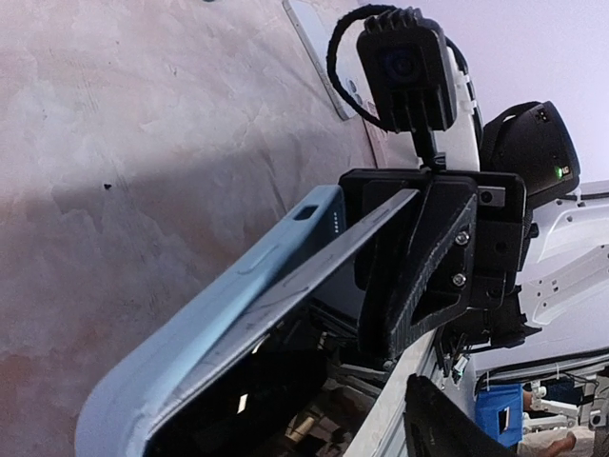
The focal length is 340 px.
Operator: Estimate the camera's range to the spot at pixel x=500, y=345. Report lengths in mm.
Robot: About 438 mm.
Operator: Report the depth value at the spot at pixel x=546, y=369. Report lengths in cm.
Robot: About 59.0 cm.
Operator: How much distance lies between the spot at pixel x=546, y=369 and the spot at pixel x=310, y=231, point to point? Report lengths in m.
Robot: About 0.810 m.
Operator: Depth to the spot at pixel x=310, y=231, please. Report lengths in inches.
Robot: About 3.8 in.
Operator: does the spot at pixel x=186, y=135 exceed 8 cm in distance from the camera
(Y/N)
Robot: Y.
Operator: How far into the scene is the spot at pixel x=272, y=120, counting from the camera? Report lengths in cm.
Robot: About 22.5 cm.
